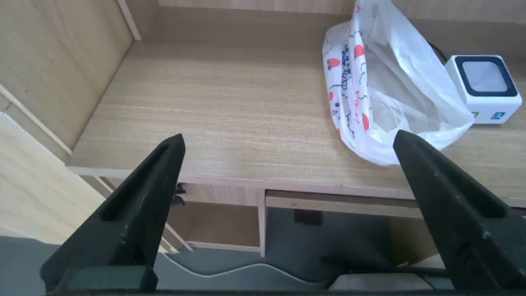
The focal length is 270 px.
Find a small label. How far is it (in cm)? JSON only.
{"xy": [499, 114], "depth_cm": 46.6}
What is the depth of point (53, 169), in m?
0.469
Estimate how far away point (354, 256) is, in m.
1.037
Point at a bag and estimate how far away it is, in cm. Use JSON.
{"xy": [391, 90], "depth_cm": 51.4}
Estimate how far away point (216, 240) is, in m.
0.960
